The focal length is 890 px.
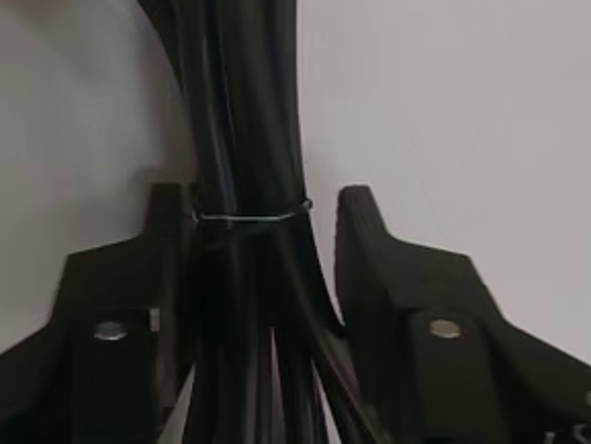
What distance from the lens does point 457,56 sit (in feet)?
0.65

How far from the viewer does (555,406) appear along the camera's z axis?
98mm

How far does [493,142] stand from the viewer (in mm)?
204

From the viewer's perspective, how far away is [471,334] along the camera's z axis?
108 mm

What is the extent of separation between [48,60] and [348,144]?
0.204 feet

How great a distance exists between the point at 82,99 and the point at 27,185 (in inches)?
0.73

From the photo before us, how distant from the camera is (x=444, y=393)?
0.10 metres

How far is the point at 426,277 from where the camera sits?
120 mm

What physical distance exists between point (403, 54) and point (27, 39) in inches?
3.10

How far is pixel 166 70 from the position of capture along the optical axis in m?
0.17

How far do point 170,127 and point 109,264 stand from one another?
0.05 m

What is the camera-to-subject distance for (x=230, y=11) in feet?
0.41

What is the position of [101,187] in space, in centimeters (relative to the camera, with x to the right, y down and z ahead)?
(-3.5, -0.6, 15.9)

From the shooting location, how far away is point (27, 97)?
0.15 m

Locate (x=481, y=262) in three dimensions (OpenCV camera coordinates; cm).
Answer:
(4.0, 0.9, 20.2)

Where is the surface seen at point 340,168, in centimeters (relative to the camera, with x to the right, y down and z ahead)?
(0.8, -1.1, 18.1)
